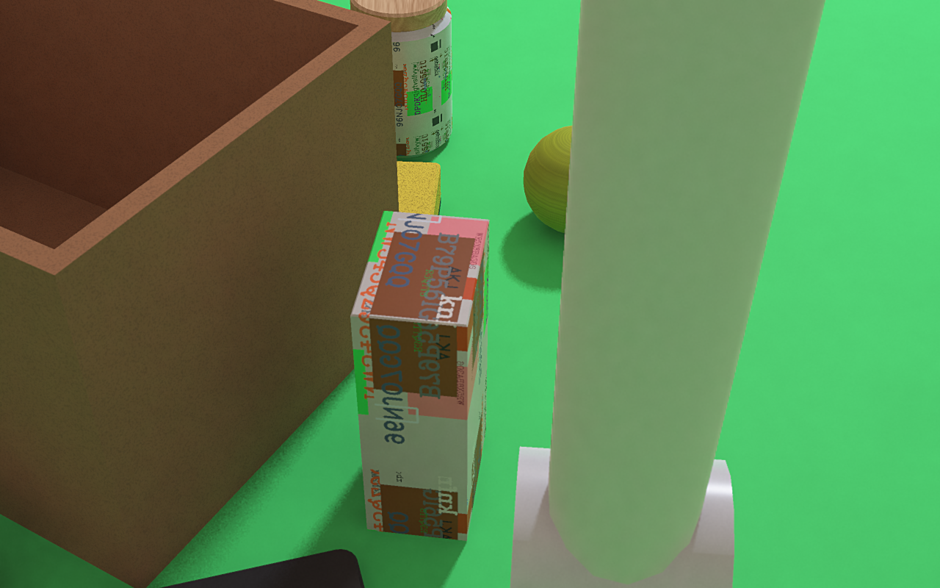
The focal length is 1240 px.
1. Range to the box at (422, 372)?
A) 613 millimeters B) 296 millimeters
A) 613 millimeters
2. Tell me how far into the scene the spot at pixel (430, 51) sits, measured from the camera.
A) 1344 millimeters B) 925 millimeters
B) 925 millimeters
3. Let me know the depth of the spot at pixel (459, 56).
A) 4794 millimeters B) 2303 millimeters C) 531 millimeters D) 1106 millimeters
D) 1106 millimeters
